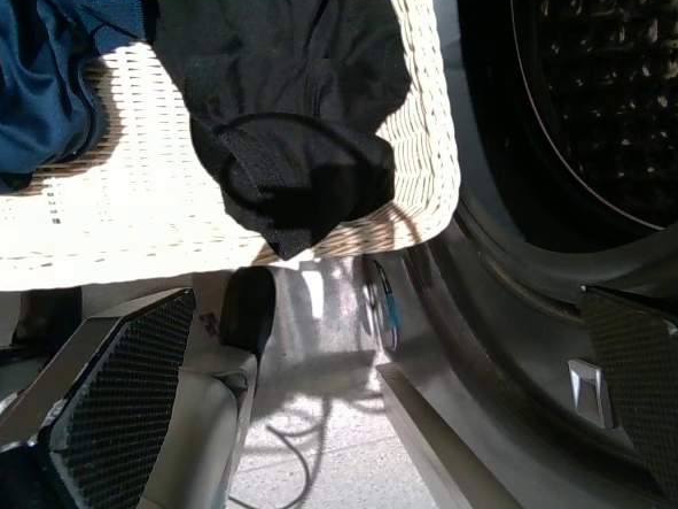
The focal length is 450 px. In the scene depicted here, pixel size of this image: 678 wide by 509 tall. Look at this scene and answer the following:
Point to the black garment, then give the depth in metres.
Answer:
(291, 123), 0.266 metres

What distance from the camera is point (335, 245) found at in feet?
0.912

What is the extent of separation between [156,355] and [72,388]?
0.92 inches

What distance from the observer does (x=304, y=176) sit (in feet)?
0.876

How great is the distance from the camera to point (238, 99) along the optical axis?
26.9 cm

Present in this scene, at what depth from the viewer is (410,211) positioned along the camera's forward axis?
10.75 inches

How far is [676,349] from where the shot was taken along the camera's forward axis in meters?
0.075

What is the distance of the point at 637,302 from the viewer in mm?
87

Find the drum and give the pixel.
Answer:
[624,99]

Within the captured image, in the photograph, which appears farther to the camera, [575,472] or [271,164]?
[271,164]

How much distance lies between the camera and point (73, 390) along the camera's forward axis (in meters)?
0.065

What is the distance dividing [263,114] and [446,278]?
0.158 metres

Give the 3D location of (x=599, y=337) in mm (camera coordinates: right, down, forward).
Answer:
(59, 19, 100)

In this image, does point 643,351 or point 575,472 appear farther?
point 575,472

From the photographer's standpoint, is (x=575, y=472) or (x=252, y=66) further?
(x=252, y=66)

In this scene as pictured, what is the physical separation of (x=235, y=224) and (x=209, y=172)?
0.039 m

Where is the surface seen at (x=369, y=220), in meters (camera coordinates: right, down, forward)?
(0.020, -0.022, 0.285)

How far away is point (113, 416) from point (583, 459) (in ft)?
0.588

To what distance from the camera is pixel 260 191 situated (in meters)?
0.266
